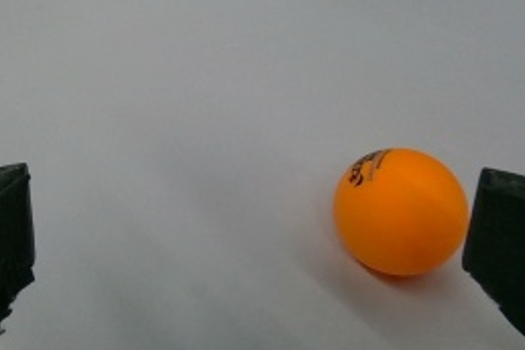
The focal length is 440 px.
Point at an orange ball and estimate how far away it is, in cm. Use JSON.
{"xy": [399, 208], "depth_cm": 12.8}
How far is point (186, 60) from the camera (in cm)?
22.8
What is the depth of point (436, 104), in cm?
19.7
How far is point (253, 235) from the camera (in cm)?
16.1
